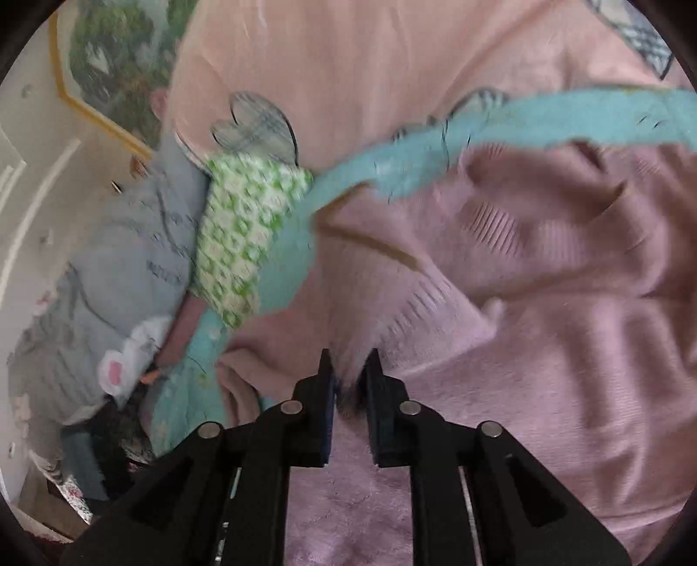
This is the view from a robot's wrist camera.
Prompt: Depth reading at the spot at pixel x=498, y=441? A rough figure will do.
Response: 2 inches

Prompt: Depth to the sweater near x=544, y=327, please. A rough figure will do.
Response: 5 inches

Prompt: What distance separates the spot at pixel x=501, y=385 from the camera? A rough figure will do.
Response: 5 inches

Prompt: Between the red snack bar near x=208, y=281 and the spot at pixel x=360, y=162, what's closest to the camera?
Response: The camera can't see the red snack bar from here.

